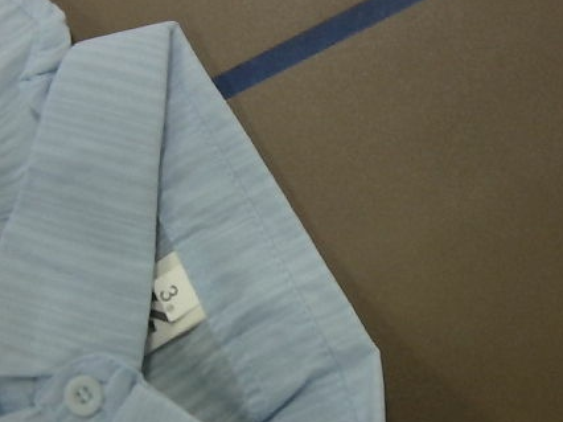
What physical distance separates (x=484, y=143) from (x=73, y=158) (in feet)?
0.446

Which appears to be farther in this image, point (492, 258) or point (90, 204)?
point (90, 204)

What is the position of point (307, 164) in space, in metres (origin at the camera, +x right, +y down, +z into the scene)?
(0.009, -0.015, 0.202)

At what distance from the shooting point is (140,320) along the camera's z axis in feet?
0.648

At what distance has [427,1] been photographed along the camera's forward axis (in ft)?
0.685

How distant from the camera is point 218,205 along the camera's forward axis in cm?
20.2

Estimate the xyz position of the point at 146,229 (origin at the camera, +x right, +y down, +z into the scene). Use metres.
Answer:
(-0.045, 0.006, 0.204)

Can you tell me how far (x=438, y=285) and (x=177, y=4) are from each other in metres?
0.137

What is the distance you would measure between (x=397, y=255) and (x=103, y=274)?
95 millimetres

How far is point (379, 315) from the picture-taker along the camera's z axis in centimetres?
18.6

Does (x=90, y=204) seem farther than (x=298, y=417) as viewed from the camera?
Yes

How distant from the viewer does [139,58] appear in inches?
8.43

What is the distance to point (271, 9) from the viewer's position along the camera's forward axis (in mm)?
219

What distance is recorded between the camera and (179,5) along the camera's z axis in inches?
8.92

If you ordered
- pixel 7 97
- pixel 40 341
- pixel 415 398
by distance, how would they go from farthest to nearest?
pixel 7 97 > pixel 40 341 > pixel 415 398

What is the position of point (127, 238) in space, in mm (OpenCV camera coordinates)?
(-51, 9, 204)

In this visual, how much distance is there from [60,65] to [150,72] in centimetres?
3.4

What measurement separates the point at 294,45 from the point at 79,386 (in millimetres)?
133

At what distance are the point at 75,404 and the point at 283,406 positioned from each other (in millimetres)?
65

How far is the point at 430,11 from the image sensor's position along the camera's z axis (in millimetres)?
208

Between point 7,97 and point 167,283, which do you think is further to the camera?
point 7,97

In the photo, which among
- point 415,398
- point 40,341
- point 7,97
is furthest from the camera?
point 7,97

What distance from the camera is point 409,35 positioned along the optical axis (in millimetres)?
207
